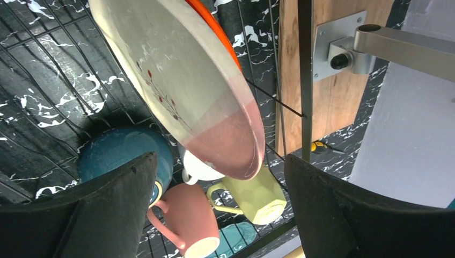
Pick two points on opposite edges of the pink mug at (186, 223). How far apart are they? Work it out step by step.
True size ≈ 8.3 cm
Opposite edges: (170, 240), (209, 202)
Apparent size = √((209 − 170)² + (240 − 202)²) = 54 px
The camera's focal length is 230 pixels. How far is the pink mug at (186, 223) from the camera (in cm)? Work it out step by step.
Distance from the camera = focal length × true size / apparent size = 230 × 8.3 / 54 = 35.4 cm
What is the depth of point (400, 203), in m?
0.073
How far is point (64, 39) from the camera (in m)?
0.235
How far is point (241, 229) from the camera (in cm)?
63.2
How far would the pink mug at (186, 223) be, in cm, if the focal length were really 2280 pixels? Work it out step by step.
Distance from the camera = focal length × true size / apparent size = 2280 × 8.3 / 54 = 350.4 cm
